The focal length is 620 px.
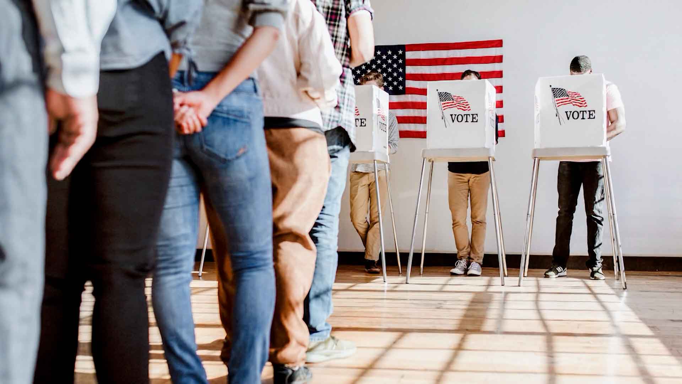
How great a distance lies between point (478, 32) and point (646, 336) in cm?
372

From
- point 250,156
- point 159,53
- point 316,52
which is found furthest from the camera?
point 316,52

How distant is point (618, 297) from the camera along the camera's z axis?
3.20 meters

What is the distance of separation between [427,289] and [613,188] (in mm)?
2442

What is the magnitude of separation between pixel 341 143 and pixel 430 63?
12.6 ft

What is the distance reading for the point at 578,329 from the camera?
228 cm

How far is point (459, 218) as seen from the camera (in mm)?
4750

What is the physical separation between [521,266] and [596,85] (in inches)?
43.1

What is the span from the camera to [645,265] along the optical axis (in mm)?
4949

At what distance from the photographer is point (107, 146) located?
0.80 meters

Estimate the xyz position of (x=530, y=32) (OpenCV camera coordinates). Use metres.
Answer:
(1.62, -1.36, 5.26)

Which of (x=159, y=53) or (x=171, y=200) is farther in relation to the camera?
(x=171, y=200)

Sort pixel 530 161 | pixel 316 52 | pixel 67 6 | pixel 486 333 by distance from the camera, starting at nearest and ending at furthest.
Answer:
pixel 67 6, pixel 316 52, pixel 486 333, pixel 530 161

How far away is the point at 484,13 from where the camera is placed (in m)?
5.36

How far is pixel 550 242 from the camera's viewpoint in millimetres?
5145

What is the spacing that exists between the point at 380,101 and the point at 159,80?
297 cm

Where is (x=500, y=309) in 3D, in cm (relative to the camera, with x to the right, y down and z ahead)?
(71, 52, 274)

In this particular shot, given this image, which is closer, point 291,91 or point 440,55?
point 291,91

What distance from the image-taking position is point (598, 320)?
8.16 feet

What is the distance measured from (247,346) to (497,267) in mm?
4266

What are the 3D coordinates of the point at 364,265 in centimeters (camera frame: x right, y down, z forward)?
(19, 59, 498)

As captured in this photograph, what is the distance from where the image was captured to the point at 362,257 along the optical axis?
18.0 feet
